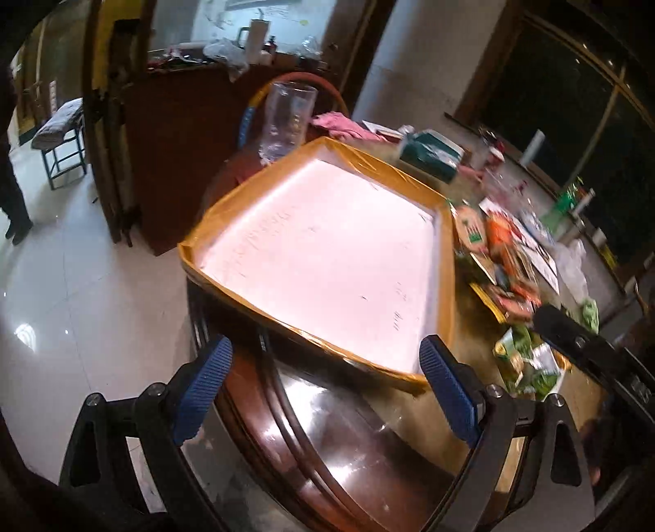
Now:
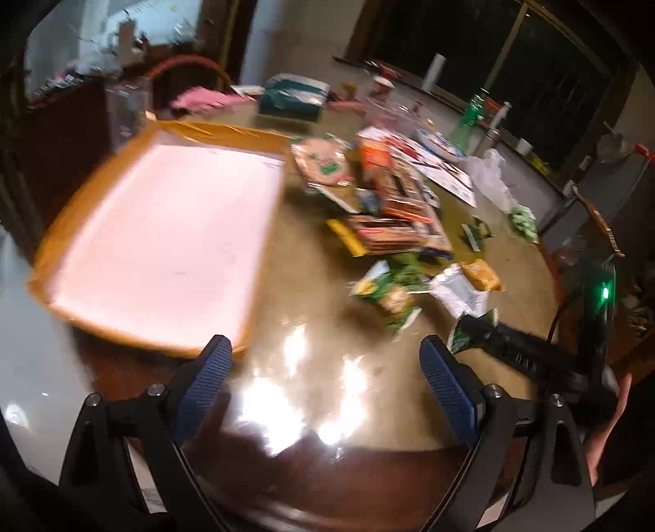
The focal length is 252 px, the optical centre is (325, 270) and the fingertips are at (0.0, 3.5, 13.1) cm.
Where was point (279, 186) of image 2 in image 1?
[440, 243]
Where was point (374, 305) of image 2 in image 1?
[501, 364]
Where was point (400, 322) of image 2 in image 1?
[513, 380]
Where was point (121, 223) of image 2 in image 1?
[287, 225]
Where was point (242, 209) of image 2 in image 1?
[407, 253]
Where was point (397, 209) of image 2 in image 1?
[520, 287]
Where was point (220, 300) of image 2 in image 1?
[397, 332]
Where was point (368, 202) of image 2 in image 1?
[498, 275]
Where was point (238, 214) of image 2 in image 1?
[408, 257]
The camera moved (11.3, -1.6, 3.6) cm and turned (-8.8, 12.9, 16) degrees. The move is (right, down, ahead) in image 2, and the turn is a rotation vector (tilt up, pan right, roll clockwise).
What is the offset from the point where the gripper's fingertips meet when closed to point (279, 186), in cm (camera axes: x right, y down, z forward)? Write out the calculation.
Same point in image 1: (440, 243)
Lens distortion: too large to triangulate
Depth by eye: about 30.8 cm
Right of the camera: about -5.8 cm
Down from the camera: about -10.7 cm
Offset = (right, down, depth) - fingertips = (-5.8, -10.7, 30.8) - (0.0, 3.5, 13.1) = (-5.8, -14.2, 17.7) cm
If I closed now, would that point be between the fingertips? no
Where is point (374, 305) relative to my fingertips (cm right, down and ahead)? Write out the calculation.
Same point in image 1: (501, 364)
Lens distortion: too large to triangulate
Depth by eye: about 23.6 cm
Right of the camera: about 4.7 cm
Down from the camera: about 3.4 cm
Offset = (right, down, depth) - fingertips = (4.7, 3.4, 23.6) - (0.0, 3.5, 13.1) = (4.7, -0.1, 10.5) cm
If I closed now, would that point be between the fingertips? no
